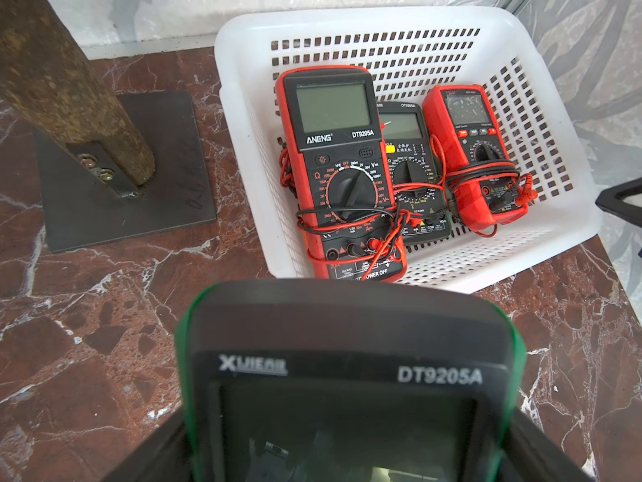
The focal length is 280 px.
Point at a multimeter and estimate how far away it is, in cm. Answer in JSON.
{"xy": [418, 177], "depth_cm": 32.2}
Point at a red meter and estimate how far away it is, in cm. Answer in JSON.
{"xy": [484, 177], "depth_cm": 30.9}
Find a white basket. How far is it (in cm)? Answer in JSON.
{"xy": [420, 47], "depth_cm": 31.3}
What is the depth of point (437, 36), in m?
0.313
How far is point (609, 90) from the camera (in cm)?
43.4
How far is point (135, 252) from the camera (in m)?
0.269
